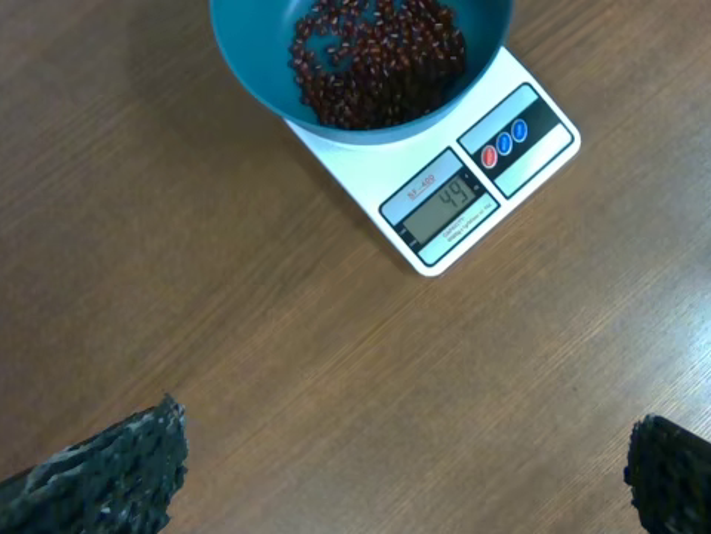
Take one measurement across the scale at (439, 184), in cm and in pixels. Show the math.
Real span ≈ 15.2 cm
Edges: (358, 203), (519, 62)
Span in the image = √((519 - 358)² + (203 - 62)²) = 214 px
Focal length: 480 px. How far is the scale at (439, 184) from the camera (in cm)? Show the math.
Depth = focal length · real span / span in the image = 480 · 15.2 / 214 = 34.1 cm
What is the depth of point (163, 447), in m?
0.088
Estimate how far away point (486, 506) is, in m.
0.329
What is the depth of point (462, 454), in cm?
33.3
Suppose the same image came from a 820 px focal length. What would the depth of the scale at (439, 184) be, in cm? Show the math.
Depth = focal length · real span / span in the image = 820 · 15.2 / 214 = 58.2 cm
